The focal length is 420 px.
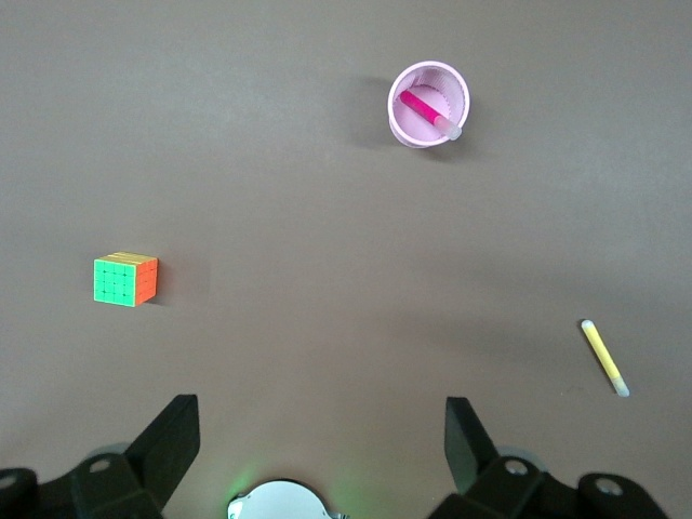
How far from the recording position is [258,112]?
568mm

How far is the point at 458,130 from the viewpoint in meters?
0.45

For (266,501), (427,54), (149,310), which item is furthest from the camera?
(266,501)

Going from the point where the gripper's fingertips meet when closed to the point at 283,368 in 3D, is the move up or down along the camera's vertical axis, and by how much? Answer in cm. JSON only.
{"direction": "down", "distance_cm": 9.7}

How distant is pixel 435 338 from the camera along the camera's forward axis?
61.7 cm

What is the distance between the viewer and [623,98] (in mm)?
537

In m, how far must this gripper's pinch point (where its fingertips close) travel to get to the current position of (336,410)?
0.51

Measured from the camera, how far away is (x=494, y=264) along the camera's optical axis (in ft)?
1.94

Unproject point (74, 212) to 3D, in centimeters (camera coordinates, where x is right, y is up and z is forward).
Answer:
(-40.5, 7.6, 61.1)

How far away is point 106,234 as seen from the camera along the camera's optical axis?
0.61m

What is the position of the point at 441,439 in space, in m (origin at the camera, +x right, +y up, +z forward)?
(0.144, -0.273, 0.650)

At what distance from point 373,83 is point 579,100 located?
0.27m

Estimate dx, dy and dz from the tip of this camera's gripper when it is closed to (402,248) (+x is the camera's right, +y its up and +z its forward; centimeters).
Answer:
(8.6, 8.5, 42.8)

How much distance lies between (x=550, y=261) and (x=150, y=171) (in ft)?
1.90

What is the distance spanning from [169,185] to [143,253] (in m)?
0.11

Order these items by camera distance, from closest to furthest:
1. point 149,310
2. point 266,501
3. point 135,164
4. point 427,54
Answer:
point 427,54, point 135,164, point 149,310, point 266,501

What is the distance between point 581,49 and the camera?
52.8 centimetres

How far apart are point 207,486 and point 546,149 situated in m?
0.74

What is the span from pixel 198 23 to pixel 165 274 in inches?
13.75

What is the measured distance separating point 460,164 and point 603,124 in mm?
192

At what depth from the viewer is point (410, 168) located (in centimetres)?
57.0

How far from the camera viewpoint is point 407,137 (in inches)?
18.56

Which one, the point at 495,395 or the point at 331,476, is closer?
the point at 495,395

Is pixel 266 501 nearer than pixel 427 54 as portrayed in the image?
No

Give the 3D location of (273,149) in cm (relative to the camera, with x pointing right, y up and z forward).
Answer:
(-10.5, 15.7, 57.6)

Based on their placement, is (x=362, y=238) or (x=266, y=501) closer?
(x=362, y=238)

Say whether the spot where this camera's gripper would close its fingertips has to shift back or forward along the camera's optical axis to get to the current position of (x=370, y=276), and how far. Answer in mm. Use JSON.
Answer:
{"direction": "forward", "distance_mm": 439}
